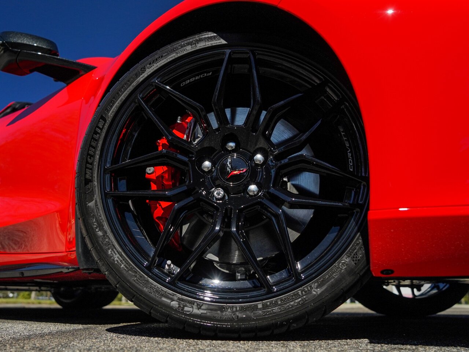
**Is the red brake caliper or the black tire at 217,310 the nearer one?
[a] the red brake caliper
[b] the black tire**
b

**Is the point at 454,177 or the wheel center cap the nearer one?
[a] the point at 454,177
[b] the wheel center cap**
a

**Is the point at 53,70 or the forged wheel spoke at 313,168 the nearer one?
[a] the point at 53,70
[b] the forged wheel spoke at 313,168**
b

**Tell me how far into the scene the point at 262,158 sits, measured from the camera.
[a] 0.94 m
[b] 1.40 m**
b

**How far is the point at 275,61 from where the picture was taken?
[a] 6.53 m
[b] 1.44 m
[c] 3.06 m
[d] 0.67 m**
b

